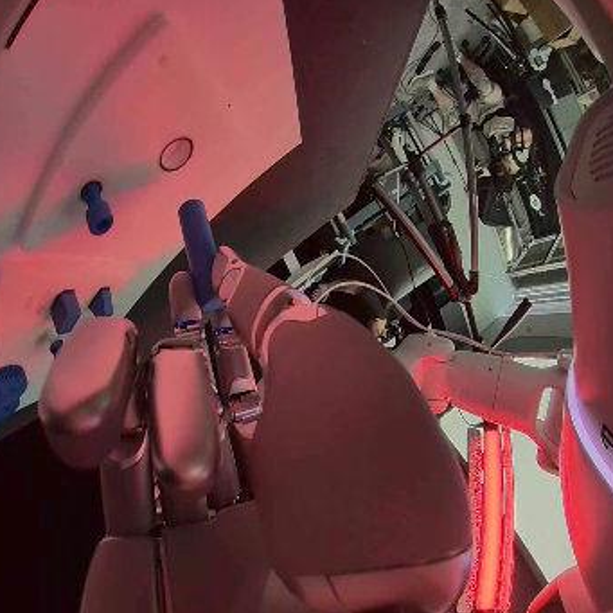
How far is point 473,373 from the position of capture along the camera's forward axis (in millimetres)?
346

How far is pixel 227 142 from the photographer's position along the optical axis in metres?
0.153

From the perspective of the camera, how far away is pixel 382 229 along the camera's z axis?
5.012 ft

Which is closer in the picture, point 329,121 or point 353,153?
point 329,121

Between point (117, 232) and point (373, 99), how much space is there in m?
0.259

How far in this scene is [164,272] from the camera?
241mm

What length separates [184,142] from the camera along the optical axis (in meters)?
0.122

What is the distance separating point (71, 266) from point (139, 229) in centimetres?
5.3

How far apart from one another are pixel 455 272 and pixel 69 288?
0.764 m

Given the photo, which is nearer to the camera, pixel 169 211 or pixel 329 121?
pixel 169 211

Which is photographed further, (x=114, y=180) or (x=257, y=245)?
(x=257, y=245)

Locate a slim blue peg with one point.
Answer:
(198, 247)

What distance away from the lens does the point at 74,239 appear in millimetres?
102

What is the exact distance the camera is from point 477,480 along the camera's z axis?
46.9cm

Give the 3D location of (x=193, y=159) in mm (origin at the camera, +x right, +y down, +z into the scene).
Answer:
(-70, -79, 138)

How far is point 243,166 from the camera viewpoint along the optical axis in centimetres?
19.3

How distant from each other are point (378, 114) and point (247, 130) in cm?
19.3

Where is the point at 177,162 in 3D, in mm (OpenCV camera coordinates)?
(-77, -74, 129)
